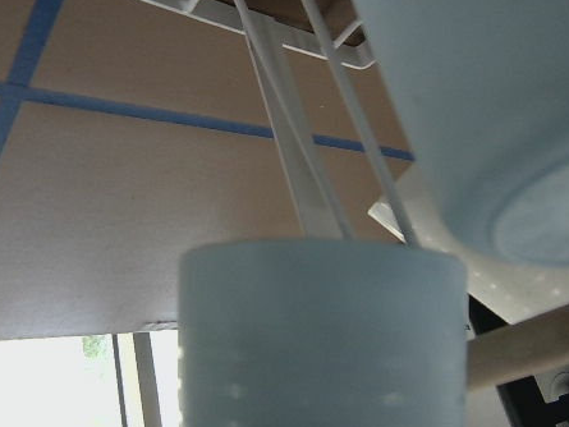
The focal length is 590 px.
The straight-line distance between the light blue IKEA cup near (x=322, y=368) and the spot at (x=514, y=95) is 2 in.
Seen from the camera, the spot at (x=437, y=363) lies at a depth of 4 in.
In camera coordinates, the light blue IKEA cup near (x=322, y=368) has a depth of 4 in.
